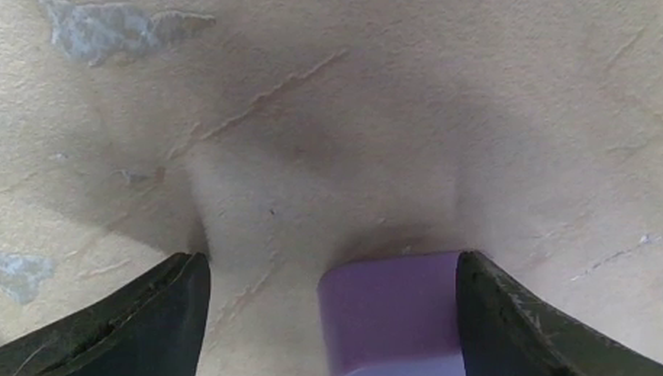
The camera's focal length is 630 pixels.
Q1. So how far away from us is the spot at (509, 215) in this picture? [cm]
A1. Approximately 15.8 centimeters

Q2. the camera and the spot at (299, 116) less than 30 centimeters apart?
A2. Yep

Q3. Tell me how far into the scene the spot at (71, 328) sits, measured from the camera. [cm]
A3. Approximately 9.7 centimeters

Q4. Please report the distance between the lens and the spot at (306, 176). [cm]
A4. Approximately 14.3 centimeters

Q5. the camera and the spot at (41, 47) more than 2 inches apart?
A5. Yep

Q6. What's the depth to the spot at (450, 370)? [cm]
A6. Approximately 14.4 centimeters

